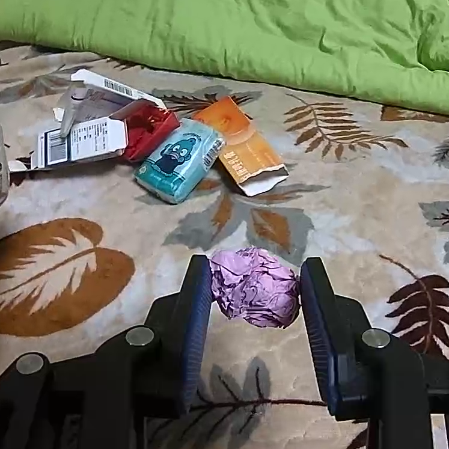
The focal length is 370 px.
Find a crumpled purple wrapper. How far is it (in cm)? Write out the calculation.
Position in the image: (257, 294)
Opposite edges: (253, 247), (255, 326)
Apparent size = sqrt((255 - 253)^2 + (326 - 247)^2) = 79 px
Real size ≈ 2.7 cm
Distance = focal length * real size / apparent size = 370 * 2.7 / 79 = 12.6 cm
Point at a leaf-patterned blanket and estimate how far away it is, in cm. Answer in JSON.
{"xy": [380, 189], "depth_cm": 34.8}
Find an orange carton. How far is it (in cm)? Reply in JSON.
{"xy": [245, 141], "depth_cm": 34.7}
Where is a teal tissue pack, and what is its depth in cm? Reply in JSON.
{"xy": [179, 165], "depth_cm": 31.3}
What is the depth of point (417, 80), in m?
0.518
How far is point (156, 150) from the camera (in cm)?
32.9
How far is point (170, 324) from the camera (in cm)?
8.5
